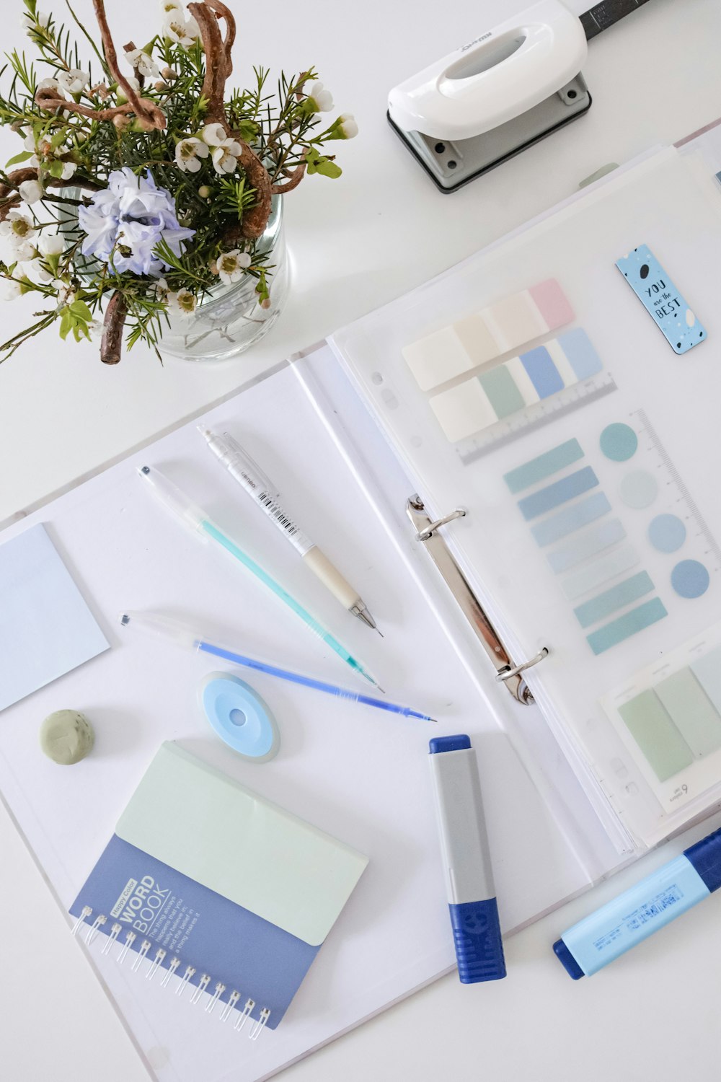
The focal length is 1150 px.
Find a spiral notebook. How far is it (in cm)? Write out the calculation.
Location: (215, 891)
Opposite edges: (120, 819), (313, 960)
Size in the image = √((313 − 120)² + (960 − 819)²) = 239 px
True size ≈ 11.5 cm
Distance from the camera = focal length × true size ÷ size in the image = 1150 × 11.5 ÷ 239 = 55.3 cm
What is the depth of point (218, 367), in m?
0.579
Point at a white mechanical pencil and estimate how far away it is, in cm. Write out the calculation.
Location: (285, 521)
Opposite edges: (202, 428), (379, 633)
Size in the image = √((379 − 202)² + (633 − 428)²) = 271 px
True size ≈ 13.2 cm
Distance from the camera = focal length × true size ÷ size in the image = 1150 × 13.2 ÷ 271 = 56.0 cm
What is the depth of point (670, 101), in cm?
58.0
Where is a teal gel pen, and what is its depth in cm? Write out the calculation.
Location: (242, 557)
Opposite edges: (140, 467), (381, 689)
Size in the image = √((381 − 140)² + (689 − 467)²) = 328 px
True size ≈ 16.0 cm
Distance from the camera = focal length × true size ÷ size in the image = 1150 × 16.0 ÷ 328 = 56.1 cm
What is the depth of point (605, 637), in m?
0.541
